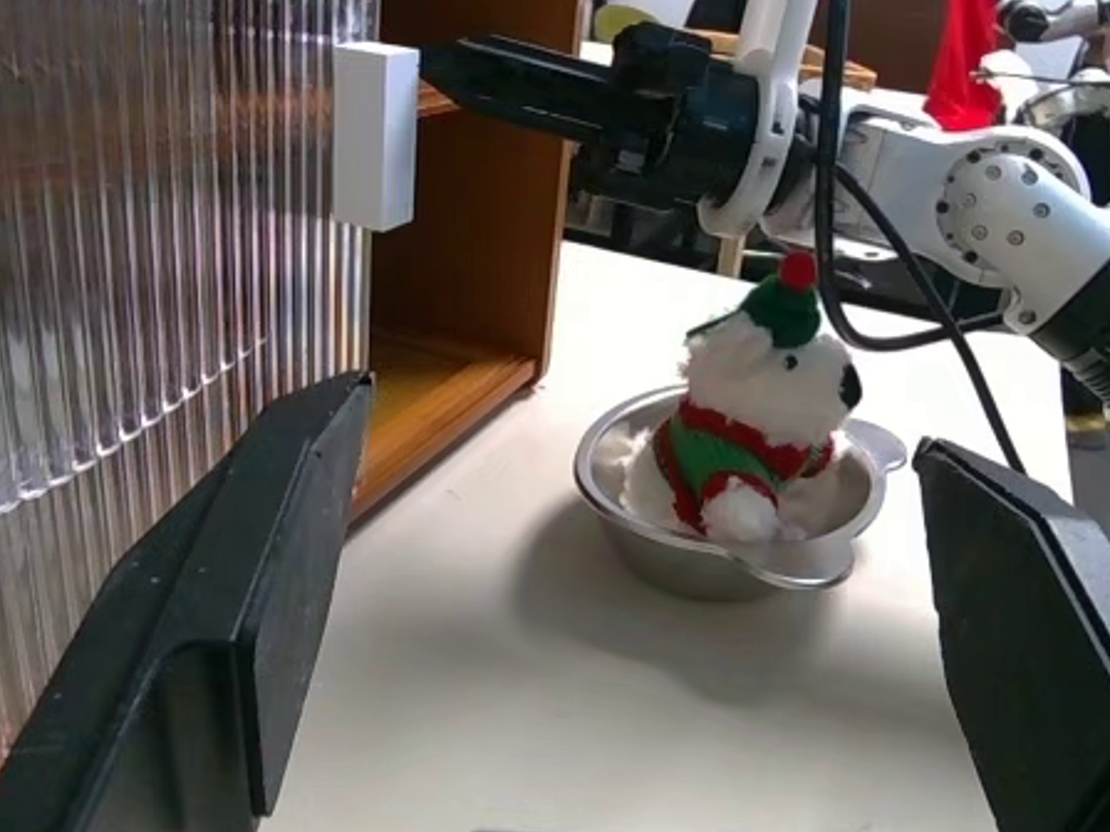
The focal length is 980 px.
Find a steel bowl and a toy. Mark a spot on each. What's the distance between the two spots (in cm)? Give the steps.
Steel bowl: pixel (697, 570), depth ≈ 37.1 cm
Toy: pixel (774, 385), depth ≈ 37.0 cm
Offset across the image ≈ 7.6 cm
Depth offset = 37.1 − 37.0 = 0.1 cm
Straight-line distance = √(offset across the image² + depth offset²) = √(7.6² + 0.1²) = 7.6 cm
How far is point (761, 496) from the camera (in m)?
0.361
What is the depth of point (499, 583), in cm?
39.0
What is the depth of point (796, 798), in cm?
30.4
